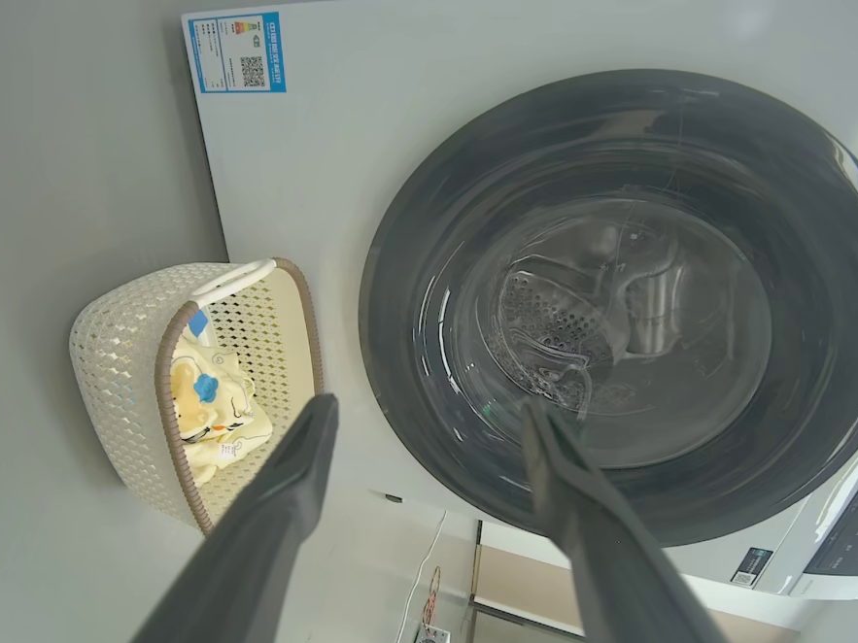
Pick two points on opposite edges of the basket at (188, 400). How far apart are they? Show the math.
Physical span ≈ 24.5 cm
Opposite edges: (96, 428), (319, 361)
Span in pixels = √((319 - 96)² + (428 - 361)²) = 233 px
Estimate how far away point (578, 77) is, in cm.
35.6
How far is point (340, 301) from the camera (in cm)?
54.1
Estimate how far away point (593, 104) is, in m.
0.358
